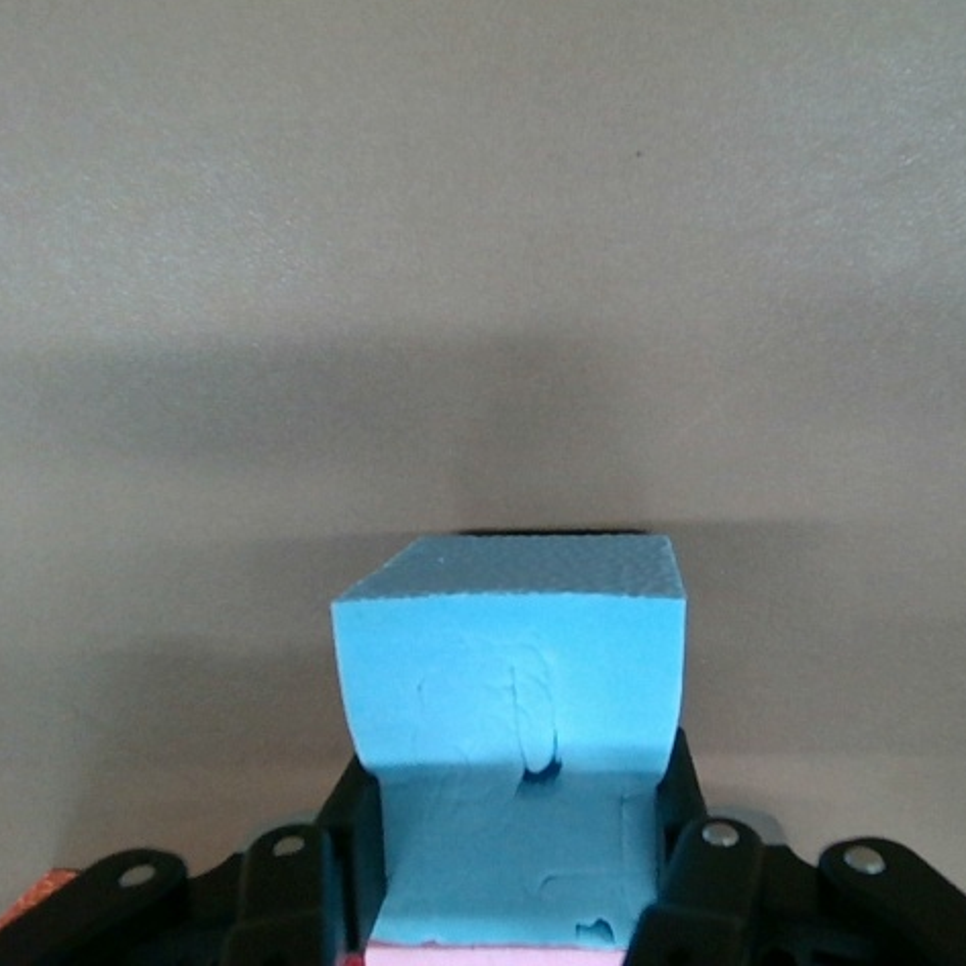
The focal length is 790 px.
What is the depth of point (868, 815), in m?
0.207
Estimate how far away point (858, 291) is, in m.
0.177
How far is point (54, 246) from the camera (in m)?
0.187
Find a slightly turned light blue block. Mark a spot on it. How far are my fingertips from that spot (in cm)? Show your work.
Where the fingertips would meet: pixel (524, 766), depth: about 16.4 cm
Slightly turned light blue block: pixel (511, 664), depth: about 12.8 cm
Forward = object depth - fingertip depth = 12.8 - 16.4 = -3.6 cm
Right of the fingertips: about 0.0 cm
Down from the fingertips: about -3.0 cm
Straight-line distance = sqrt(forward^2 + right^2 + down^2) = sqrt((-3.6)^2 + 0.0^2 + (-3.0)^2) = 4.7 cm
